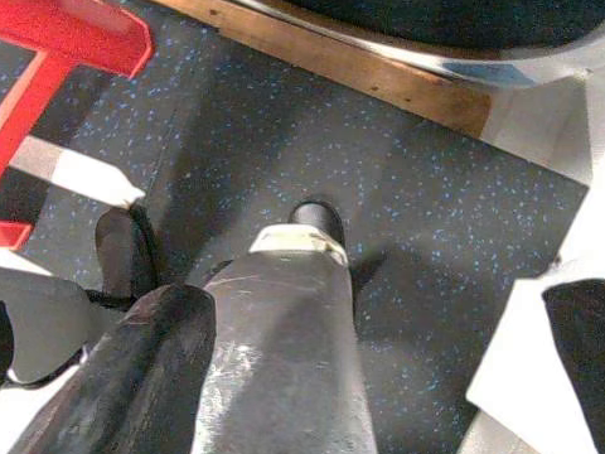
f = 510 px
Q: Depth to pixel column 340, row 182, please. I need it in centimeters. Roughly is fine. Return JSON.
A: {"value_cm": 60}
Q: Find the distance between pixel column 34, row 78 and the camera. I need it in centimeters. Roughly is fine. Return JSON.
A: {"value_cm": 48}
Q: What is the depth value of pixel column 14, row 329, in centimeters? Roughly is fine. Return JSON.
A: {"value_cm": 36}
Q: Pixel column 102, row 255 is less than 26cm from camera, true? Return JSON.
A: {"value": false}
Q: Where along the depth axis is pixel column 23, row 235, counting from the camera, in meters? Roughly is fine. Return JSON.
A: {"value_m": 0.64}
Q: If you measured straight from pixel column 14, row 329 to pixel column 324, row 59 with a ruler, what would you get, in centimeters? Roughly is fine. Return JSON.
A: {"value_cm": 45}
